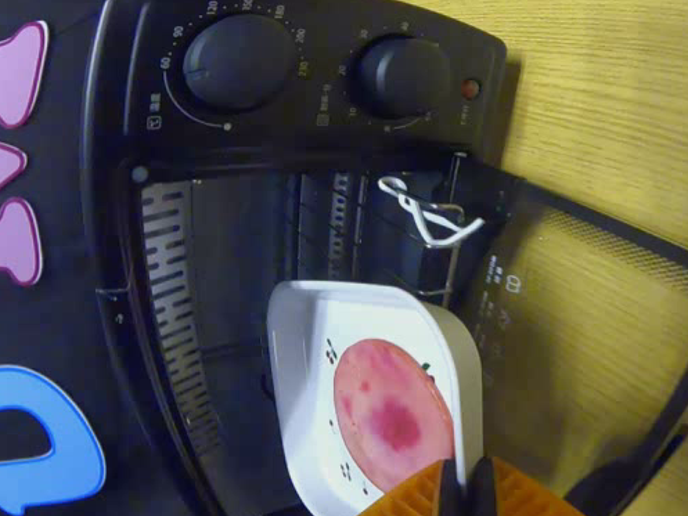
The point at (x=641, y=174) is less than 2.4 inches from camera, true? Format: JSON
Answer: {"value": false}
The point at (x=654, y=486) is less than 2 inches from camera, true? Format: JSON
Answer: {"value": false}
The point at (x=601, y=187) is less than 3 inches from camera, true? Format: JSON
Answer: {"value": false}
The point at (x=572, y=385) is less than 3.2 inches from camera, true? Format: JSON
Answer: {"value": false}
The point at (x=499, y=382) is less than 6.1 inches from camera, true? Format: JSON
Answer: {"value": false}
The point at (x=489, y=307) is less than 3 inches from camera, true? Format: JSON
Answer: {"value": false}
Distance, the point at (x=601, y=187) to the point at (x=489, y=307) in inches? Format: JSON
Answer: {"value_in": 3.4}
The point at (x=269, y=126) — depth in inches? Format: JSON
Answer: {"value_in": 5.7}
